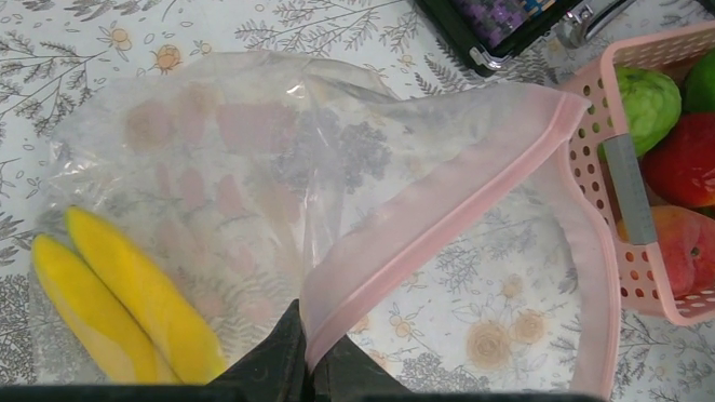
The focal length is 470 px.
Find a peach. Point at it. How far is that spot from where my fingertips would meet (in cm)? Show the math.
Where the fingertips would meet: pixel (310, 310), depth ≈ 14.9 cm
Peach: pixel (691, 238), depth ≈ 34.9 cm
Ahead = object depth - fingertip depth = 34.9 - 14.9 = 20.0 cm
Right of the fingertips ≈ 28.6 cm
Down from the fingertips ≈ -2.9 cm
Straight-line distance = √(ahead² + right² + down²) = √(20.0² + 28.6² + (-2.9)²) = 35.0 cm
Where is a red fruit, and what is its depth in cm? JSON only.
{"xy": [704, 160], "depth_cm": 34.7}
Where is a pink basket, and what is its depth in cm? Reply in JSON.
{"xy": [666, 51], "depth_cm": 37.5}
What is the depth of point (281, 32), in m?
0.371
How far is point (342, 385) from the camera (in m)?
0.081
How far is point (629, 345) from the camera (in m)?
0.415
